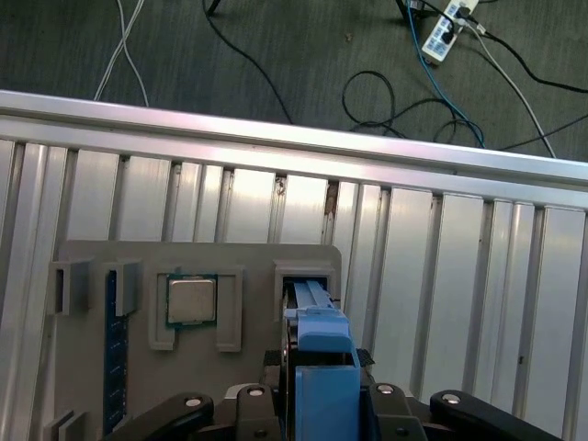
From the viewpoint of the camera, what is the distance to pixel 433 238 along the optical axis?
27.9 cm

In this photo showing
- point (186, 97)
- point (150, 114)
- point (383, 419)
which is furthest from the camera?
point (186, 97)

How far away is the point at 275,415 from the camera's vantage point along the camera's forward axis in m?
0.099

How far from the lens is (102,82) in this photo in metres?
1.135

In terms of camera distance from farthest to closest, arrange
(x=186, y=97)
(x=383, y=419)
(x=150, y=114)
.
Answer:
(x=186, y=97), (x=150, y=114), (x=383, y=419)

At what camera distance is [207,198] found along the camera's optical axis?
276 mm

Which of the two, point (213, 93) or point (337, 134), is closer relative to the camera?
point (337, 134)

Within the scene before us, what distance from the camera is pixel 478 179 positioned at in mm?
277

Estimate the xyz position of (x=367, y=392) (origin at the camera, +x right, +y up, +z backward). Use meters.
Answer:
(0.024, -0.055, -0.118)

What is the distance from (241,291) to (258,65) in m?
1.036

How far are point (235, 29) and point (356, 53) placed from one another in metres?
0.388

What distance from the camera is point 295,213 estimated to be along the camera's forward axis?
0.276 m

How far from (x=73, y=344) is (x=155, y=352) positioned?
0.061 meters

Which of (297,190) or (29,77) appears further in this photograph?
(29,77)

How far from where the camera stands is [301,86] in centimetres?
113.7

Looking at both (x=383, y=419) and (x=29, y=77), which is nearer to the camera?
(x=383, y=419)

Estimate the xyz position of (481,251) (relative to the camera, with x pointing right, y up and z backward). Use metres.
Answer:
(0.147, -0.021, -0.280)

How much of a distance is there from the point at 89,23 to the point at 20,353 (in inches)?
47.97

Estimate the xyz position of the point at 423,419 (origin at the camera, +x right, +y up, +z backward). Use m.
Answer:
(0.040, -0.060, -0.110)

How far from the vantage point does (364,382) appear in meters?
0.125

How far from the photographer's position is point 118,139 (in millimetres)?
276

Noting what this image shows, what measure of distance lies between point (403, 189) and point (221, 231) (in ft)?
0.465

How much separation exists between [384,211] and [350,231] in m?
0.030
